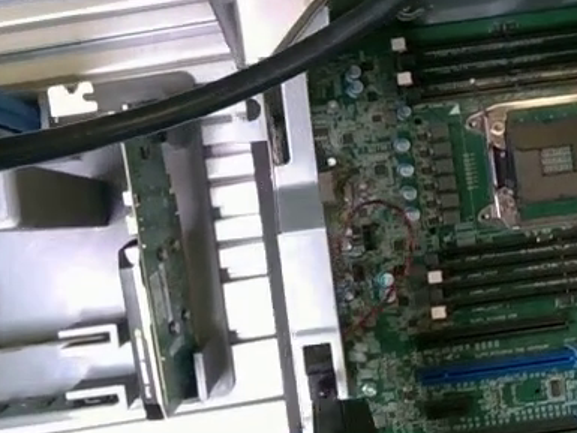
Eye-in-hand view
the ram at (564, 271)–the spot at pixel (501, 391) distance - 81 millimeters
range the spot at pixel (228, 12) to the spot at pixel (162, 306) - 157 millimeters
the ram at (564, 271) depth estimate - 350 millimeters
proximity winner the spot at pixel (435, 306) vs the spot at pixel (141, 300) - The spot at pixel (141, 300)
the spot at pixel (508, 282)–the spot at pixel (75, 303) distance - 266 millimeters
